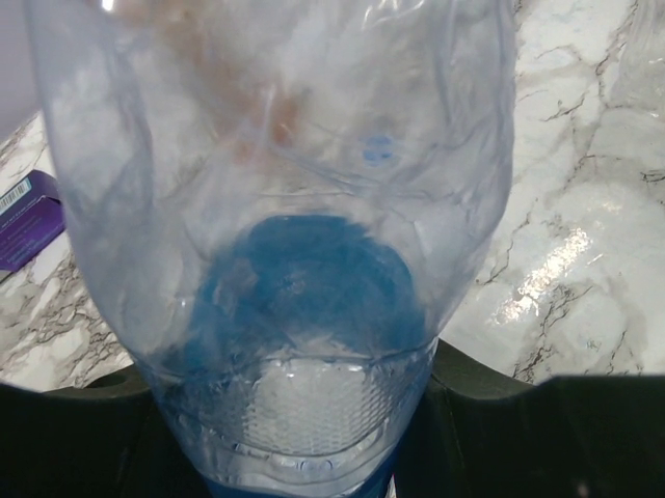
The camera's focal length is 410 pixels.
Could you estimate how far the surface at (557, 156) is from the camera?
approximately 26.0 centimetres
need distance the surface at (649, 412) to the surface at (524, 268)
approximately 22.3 centimetres
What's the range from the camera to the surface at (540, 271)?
approximately 23.5 centimetres
